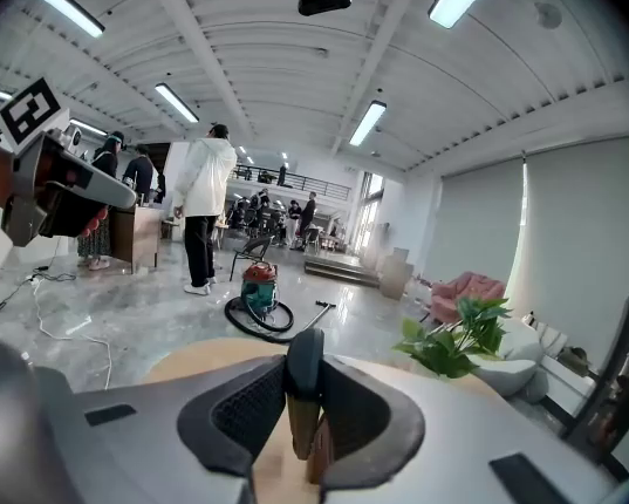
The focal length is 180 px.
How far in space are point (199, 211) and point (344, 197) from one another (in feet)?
14.986

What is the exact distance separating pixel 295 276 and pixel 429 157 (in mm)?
3523

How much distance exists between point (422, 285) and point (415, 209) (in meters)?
1.720

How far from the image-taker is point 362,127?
2312 millimetres

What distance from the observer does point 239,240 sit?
13.279 ft

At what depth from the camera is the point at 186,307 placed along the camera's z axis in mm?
1223

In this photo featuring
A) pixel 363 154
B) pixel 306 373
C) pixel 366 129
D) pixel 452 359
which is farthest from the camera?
pixel 363 154

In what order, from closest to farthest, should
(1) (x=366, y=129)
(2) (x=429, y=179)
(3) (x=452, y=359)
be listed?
1. (3) (x=452, y=359)
2. (1) (x=366, y=129)
3. (2) (x=429, y=179)

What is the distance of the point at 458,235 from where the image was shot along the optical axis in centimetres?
249.8

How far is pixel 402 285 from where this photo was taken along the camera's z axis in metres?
3.069

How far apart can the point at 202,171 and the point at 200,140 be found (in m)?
0.291

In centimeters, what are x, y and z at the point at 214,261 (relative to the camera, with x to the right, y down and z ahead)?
(-169.7, 15.0, 275.7)

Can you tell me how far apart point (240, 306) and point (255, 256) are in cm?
90.9

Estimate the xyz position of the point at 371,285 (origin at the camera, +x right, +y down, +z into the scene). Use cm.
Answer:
(126.6, 71.9, 376.6)

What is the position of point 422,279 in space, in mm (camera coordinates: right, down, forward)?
(2032, 485, 3053)

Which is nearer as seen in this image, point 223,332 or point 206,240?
point 223,332

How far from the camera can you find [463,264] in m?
2.294

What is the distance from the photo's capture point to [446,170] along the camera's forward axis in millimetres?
2752

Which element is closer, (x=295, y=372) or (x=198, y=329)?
(x=295, y=372)

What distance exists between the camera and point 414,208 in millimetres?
3557

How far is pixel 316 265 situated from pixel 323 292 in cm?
141.4

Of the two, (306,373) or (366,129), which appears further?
(366,129)

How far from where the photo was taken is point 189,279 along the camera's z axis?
176.8cm
